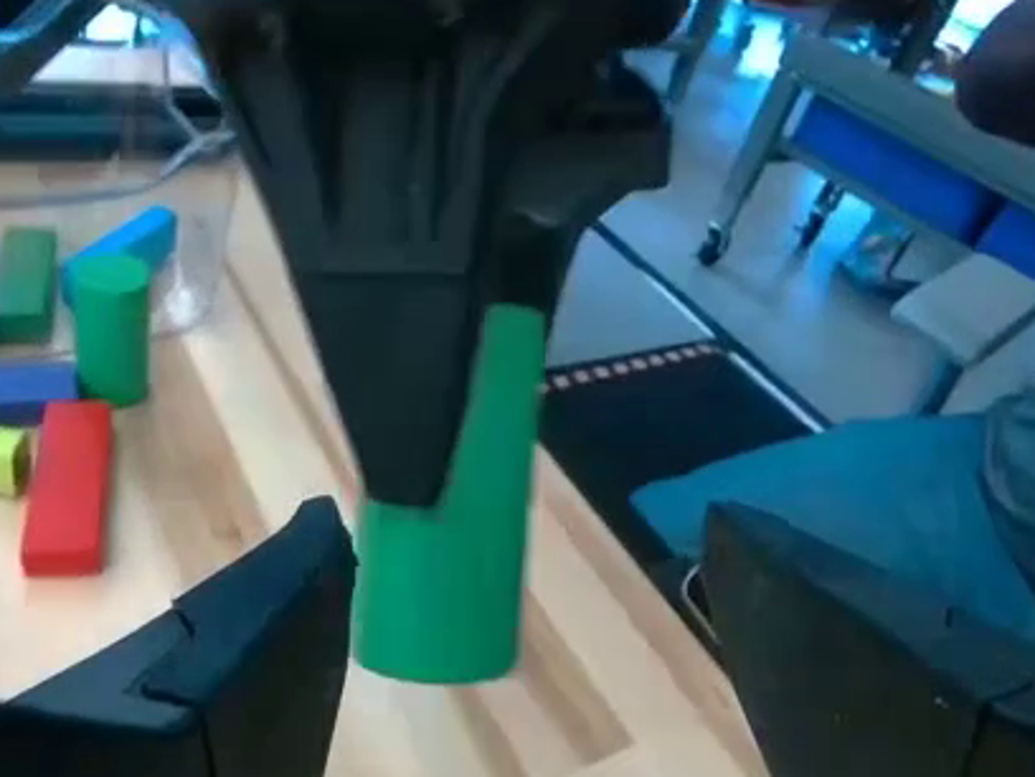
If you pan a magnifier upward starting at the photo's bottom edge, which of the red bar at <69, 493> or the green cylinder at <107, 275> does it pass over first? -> the red bar
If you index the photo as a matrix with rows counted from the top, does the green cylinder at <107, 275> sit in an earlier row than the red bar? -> yes
